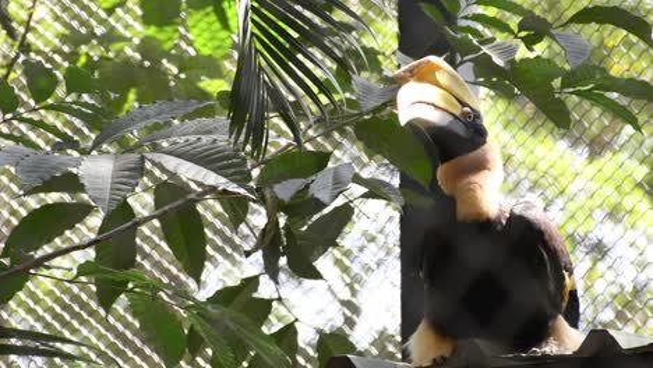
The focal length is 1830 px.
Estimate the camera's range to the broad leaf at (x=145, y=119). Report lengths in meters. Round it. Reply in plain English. The broad leaf at (x=145, y=119) is at a depth of 2.5m.
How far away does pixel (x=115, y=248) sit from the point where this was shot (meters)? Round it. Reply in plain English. In this image, the depth of pixel (x=115, y=248) is roughly 2.7m.
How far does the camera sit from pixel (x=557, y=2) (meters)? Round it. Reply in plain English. From where the picture was taken, pixel (x=557, y=2) is about 3.2m away.
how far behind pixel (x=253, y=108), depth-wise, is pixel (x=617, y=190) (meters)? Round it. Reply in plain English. How much farther pixel (x=617, y=190) is than pixel (x=253, y=108) from the camera: 0.7m.
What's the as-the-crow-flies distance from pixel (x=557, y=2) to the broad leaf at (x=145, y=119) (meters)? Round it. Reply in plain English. The 3D distance between pixel (x=557, y=2) and the broad leaf at (x=145, y=119) comes to 1.0m.
